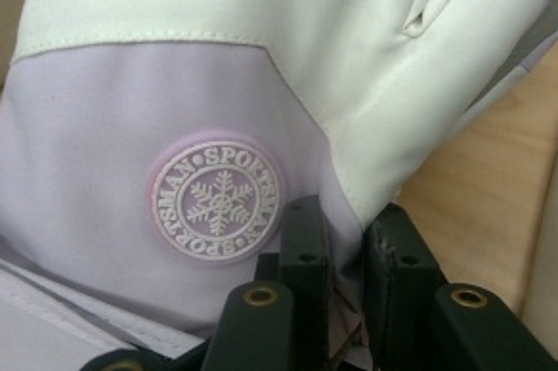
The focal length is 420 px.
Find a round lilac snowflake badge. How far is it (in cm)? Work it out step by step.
Pixel: (218, 203)
Opposite edges: (171, 244), (260, 155)
Size in pixels = sqrt((260 - 171)^2 + (244 - 155)^2) = 126 px
True size ≈ 2.9 cm
Depth = focal length * true size / size in pixels = 420 * 2.9 / 126 = 9.7 cm
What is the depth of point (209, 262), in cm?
9.8
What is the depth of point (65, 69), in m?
0.082
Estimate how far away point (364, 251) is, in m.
0.098
